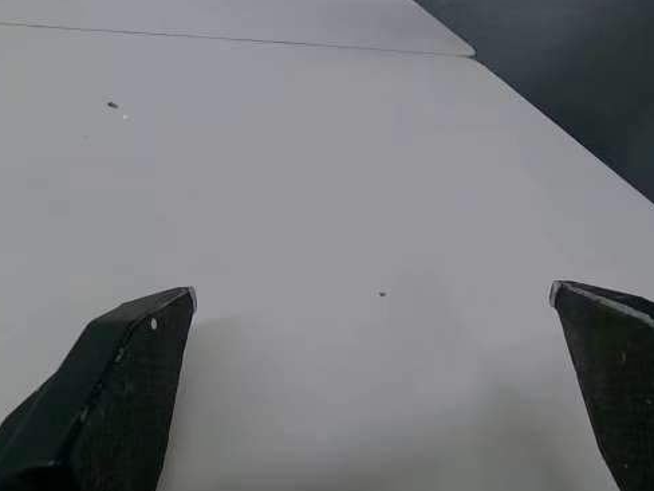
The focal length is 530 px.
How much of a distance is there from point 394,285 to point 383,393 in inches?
1.46

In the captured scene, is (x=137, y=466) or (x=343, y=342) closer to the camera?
(x=137, y=466)

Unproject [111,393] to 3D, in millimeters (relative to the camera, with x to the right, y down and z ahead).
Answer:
(-27, 19, 65)

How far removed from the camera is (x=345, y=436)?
0.359ft

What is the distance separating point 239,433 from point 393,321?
5.2cm

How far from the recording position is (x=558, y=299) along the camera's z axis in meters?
0.10

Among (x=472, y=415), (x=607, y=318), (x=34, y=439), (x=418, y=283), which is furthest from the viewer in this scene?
(x=418, y=283)

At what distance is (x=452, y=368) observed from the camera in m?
0.13

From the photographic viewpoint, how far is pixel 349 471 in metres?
0.10

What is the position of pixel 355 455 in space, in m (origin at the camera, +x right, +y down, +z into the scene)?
(0.006, 0.043, 0.107)

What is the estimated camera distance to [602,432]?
8.4 cm

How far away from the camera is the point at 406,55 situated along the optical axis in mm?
320

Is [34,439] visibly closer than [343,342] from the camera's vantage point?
Yes

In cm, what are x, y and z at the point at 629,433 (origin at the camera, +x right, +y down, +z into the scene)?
(4.4, 2.8, 7.7)

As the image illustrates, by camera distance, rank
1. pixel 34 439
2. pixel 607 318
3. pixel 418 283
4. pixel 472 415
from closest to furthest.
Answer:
pixel 34 439 < pixel 607 318 < pixel 472 415 < pixel 418 283

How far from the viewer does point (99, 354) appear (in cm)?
6.8

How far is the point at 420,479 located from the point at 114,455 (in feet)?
0.21

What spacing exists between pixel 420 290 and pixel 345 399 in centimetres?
4.5

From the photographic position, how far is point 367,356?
0.416 feet

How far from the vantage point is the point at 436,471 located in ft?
0.35

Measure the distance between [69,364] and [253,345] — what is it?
0.185 feet

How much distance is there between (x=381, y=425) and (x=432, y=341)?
0.096ft
